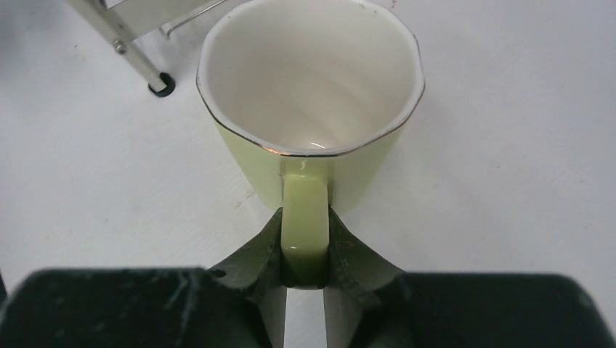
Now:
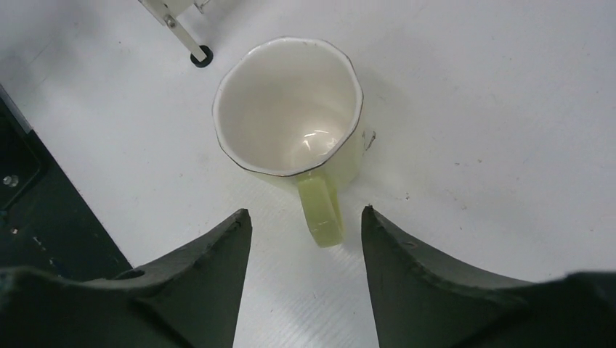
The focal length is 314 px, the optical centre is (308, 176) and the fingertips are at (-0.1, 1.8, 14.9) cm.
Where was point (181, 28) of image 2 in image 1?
[137, 54]
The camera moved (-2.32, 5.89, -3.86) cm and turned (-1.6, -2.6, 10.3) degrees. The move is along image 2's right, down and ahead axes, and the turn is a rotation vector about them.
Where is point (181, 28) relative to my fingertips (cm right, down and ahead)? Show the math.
Same point in image 1: (137, 54)
Lens distortion: small
With the camera's turn undone = (137, 54) rotated by (1.6, 2.6, -10.3) degrees = (134, 78)
Shift in y = 78 - 28 = 50 px
Pixels from centre = 78 - 176 = -98 px
Depth = (focal length · move down - pixels from centre · move ahead) / shift = (314 · 5.89 - (-98) · (-3.86)) / 50 = (1849.46 - 378.28) / 50 = 1471.18 / 50 = 29.4 cm
Right of the camera ≈ -12.0 cm
Down from the camera ≈ -14.0 cm
From the fingertips = (right, down, depth) - fingertips = (-12.0, -14.0, 29.4) - (-0.1, 1.8, 14.9) = (-11.9, -15.8, 14.5) cm
Between the fingers? no
